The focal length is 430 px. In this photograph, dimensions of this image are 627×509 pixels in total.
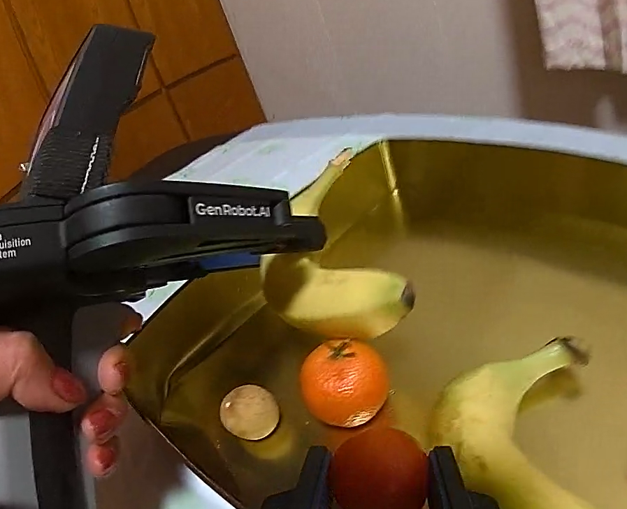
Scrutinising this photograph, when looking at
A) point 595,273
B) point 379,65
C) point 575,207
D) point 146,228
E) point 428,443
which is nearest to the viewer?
point 146,228

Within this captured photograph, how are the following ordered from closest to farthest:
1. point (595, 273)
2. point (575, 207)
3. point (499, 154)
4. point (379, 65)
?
1. point (595, 273)
2. point (575, 207)
3. point (499, 154)
4. point (379, 65)

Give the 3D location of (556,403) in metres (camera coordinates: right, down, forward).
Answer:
(0.107, 0.063, 0.159)

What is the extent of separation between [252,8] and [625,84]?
1.272 metres

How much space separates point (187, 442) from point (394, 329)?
0.131m

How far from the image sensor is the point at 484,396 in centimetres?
14.8

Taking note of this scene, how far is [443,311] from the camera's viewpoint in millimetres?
232

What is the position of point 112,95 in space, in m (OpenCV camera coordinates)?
(-0.073, -0.060, 0.136)

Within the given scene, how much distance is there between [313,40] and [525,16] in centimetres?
72.2

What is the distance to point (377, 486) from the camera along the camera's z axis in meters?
0.096

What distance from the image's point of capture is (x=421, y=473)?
9.8 cm

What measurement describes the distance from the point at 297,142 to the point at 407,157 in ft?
1.026

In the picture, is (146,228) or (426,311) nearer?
(146,228)

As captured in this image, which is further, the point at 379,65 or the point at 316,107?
the point at 316,107

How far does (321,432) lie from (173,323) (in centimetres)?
11.4

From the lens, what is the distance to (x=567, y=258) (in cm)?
23.4

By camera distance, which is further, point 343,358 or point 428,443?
point 343,358

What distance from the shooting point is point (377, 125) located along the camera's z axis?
57.4cm

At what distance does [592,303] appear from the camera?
19.8 cm

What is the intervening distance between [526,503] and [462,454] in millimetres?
29

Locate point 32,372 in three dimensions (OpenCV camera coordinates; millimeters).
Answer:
(-87, 30, 107)

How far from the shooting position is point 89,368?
135 millimetres

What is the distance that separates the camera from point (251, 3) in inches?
56.16
